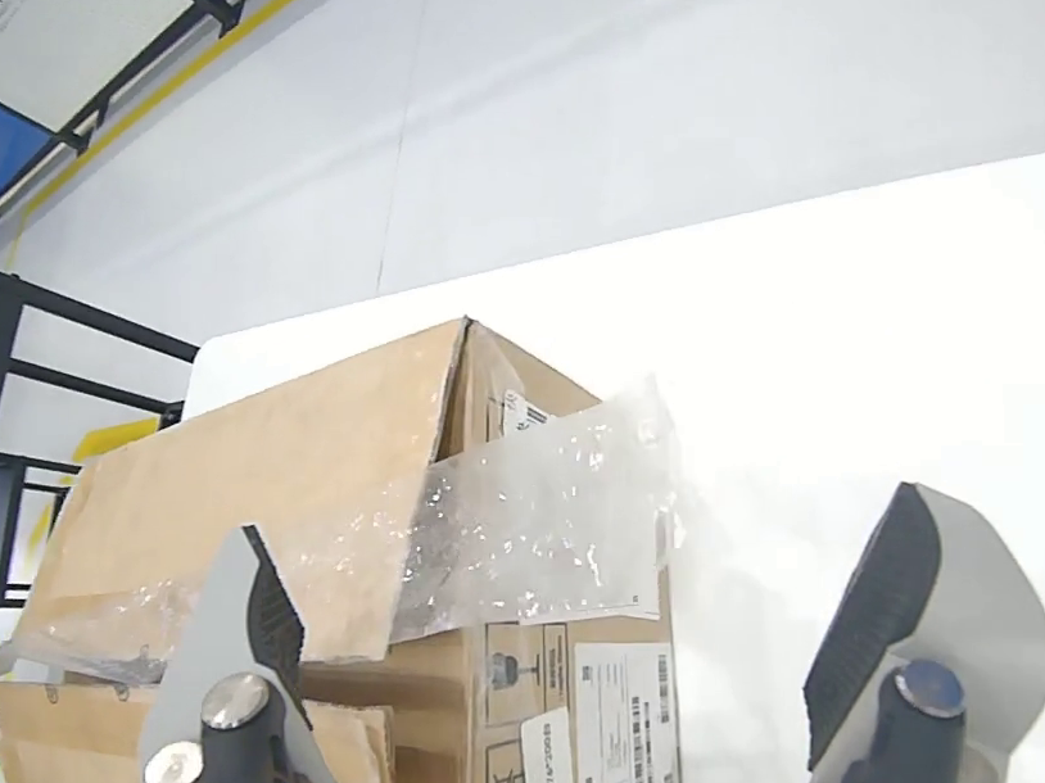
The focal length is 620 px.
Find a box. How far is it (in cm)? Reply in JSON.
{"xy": [455, 515], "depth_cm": 19.2}
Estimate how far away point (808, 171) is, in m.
0.98
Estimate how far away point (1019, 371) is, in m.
0.26
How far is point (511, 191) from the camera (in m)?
1.31
